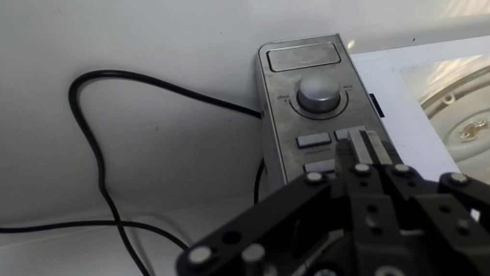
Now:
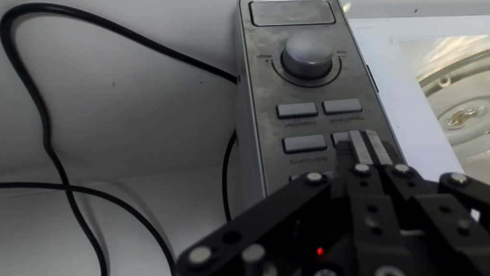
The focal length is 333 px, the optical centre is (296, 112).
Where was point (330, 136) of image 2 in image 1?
hidden
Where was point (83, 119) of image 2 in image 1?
[131, 160]
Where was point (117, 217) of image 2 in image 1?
[163, 247]
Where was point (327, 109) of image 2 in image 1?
[338, 137]
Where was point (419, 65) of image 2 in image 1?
[422, 88]
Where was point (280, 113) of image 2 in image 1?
[300, 143]
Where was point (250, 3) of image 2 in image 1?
[267, 52]
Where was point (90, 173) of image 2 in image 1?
[137, 208]
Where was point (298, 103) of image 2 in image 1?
[314, 134]
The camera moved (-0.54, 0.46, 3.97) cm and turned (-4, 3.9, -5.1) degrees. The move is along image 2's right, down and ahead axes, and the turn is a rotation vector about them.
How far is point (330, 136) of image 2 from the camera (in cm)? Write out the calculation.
Same point in image 1: hidden, so can't triangulate
Depth by eye ≈ 18.2 cm
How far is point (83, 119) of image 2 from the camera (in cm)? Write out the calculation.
Same point in image 1: (131, 160)
Lens distortion: small
Corrected for the turn = (131, 160) rotated by (4, -3.9, 5.1) degrees = (100, 122)
Shift in x = 100 - 83 = 17 px
Pixels from centre = 100 - 296 = -196 px
Depth = (focal length × move right - pixels from centre × move ahead) / shift = (333 × (-0.54) - (-196) × 3.97) / 17 = (-179.82 - (-778.12)) / 17 = 598.3 / 17 = 35.2 cm
